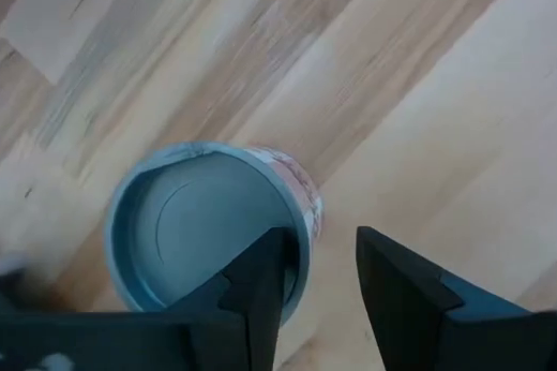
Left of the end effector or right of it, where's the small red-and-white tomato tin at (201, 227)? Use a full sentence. The small red-and-white tomato tin at (201, 227) lies to the gripper's left.
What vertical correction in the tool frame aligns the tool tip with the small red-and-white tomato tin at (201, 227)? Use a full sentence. For the arm to point straight at the small red-and-white tomato tin at (201, 227), its up/down shift in the gripper's own frame is 7 mm up.
